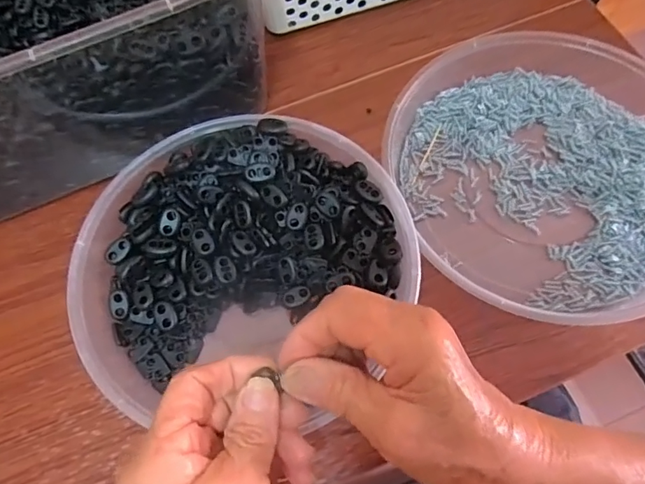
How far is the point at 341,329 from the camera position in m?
0.21

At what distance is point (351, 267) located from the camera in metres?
0.32

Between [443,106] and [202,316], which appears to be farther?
[443,106]

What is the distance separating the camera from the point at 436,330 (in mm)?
193

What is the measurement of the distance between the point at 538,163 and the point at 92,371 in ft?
1.14

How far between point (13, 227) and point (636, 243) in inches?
18.69

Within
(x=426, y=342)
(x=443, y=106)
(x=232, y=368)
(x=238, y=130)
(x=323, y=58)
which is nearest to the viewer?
(x=426, y=342)

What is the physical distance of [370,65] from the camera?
43.3 centimetres

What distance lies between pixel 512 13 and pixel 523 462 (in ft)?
1.35

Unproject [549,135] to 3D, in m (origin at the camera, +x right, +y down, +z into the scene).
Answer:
(0.183, -0.085, 0.382)

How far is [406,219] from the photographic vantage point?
323mm

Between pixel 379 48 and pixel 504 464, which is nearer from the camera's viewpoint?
pixel 504 464

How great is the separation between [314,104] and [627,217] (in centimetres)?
26.3

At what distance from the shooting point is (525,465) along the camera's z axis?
0.19 m

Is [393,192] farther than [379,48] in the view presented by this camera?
No

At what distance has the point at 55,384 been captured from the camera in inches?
12.97

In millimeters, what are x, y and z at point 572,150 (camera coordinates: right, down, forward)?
(196, -72, 372)

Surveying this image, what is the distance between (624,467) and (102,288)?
31.5 centimetres

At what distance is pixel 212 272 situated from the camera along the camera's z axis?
327 mm

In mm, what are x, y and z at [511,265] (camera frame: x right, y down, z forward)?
(137, 17, 343)

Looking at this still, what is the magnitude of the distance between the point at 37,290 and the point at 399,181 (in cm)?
28.8

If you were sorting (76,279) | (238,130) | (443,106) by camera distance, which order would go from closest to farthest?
(76,279) < (238,130) < (443,106)

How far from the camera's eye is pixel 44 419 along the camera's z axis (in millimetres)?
323
